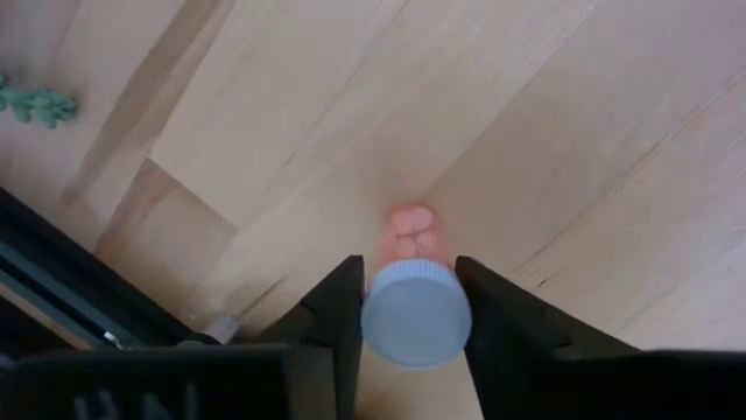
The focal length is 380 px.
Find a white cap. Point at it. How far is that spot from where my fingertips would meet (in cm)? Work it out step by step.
Where the fingertips would meet: pixel (411, 280), depth ≈ 11.0 cm
White cap: pixel (415, 321), depth ≈ 8.9 cm
Ahead = object depth - fingertip depth = 8.9 - 11.0 = -2.1 cm
Right of the fingertips ≈ -0.1 cm
Down from the fingertips ≈ 0.6 cm
Total distance = √(ahead² + right² + down²) = √((-2.1)² + (-0.1)² + 0.6²) = 2.2 cm
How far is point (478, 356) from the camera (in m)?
0.09
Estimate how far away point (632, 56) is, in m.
0.12
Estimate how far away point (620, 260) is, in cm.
14.0
